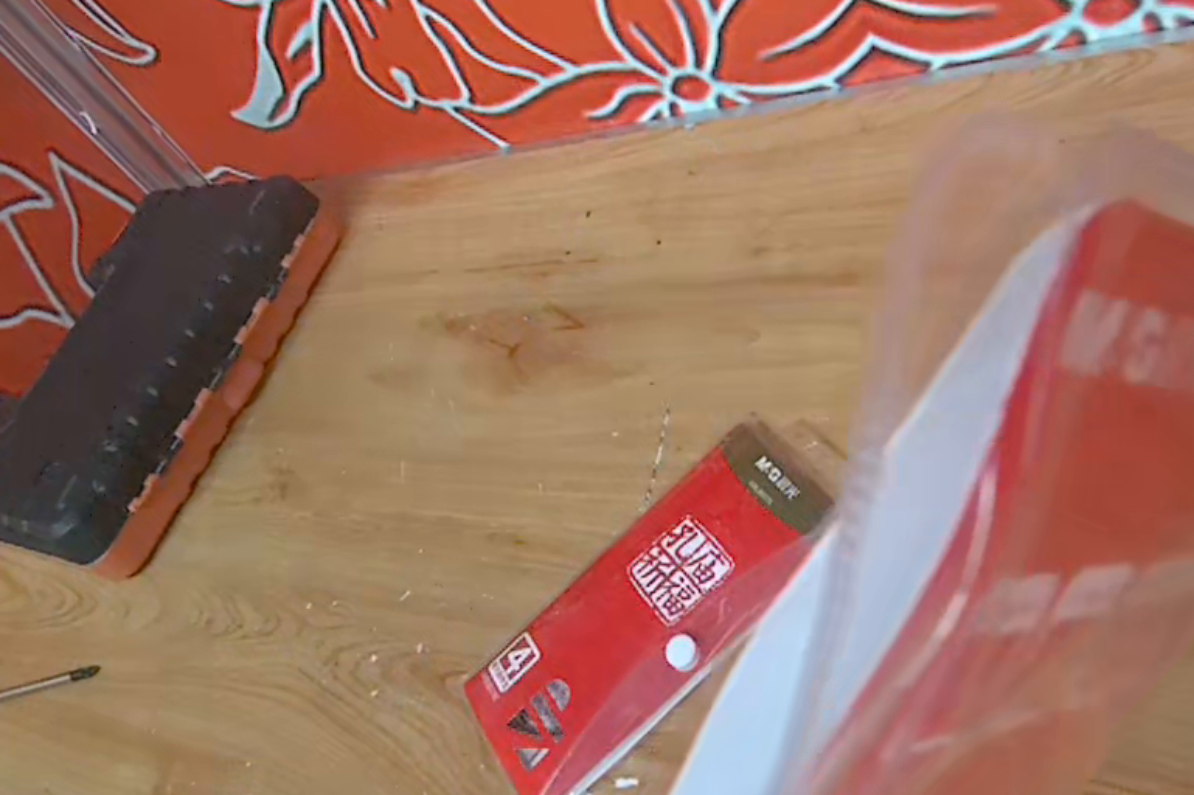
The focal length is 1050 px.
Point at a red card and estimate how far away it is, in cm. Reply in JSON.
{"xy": [656, 611], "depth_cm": 42.6}
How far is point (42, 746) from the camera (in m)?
0.587
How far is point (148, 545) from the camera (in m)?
0.628
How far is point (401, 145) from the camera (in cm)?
76.0
